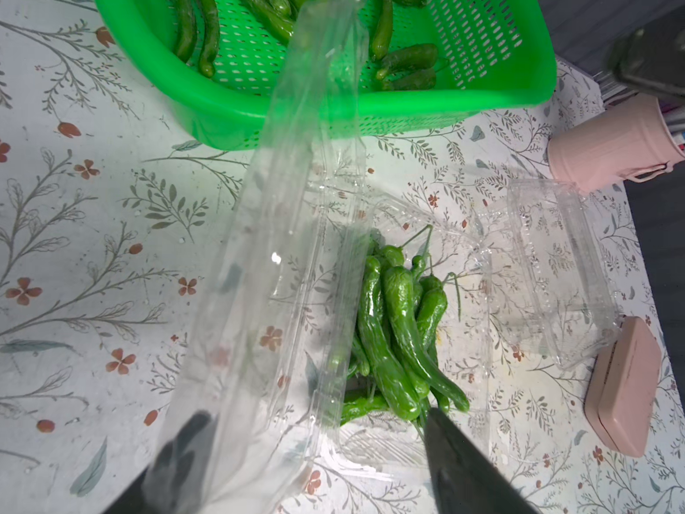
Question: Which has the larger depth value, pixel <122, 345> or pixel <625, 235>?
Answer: Of pixel <122, 345> and pixel <625, 235>, the more distant from the viewpoint is pixel <625, 235>.

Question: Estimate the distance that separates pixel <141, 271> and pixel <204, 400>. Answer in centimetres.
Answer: The direct distance between pixel <141, 271> and pixel <204, 400> works out to 8.7 cm.

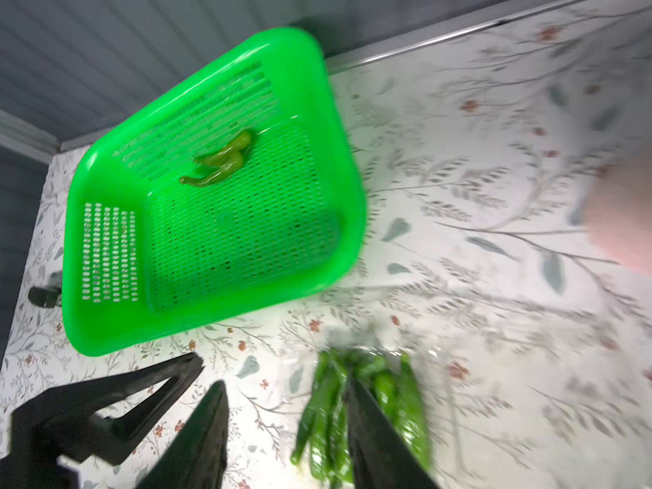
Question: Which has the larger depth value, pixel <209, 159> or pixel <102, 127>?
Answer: Of pixel <209, 159> and pixel <102, 127>, the more distant from the viewpoint is pixel <102, 127>.

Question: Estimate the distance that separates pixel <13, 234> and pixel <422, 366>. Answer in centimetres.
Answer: The direct distance between pixel <13, 234> and pixel <422, 366> works out to 77.8 cm.

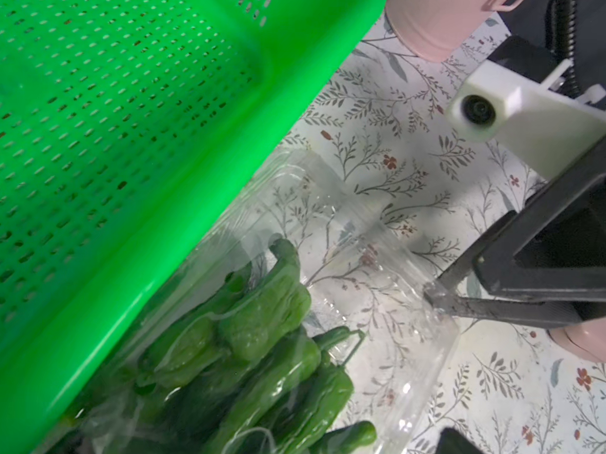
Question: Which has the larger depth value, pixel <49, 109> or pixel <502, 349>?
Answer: Of pixel <49, 109> and pixel <502, 349>, the more distant from the viewpoint is pixel <502, 349>.

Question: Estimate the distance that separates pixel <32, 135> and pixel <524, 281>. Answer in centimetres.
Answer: The direct distance between pixel <32, 135> and pixel <524, 281> works out to 25.2 cm.

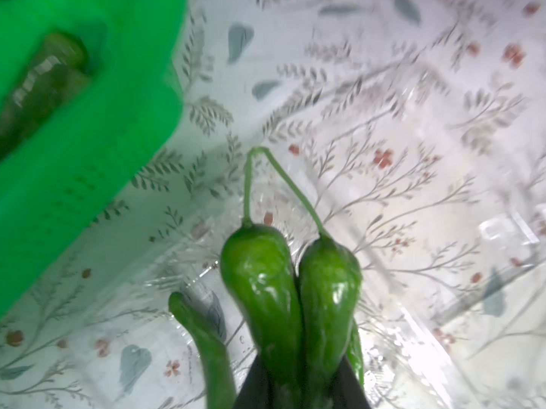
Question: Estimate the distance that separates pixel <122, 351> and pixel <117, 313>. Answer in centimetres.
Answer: The direct distance between pixel <122, 351> and pixel <117, 313> works out to 2.3 cm.

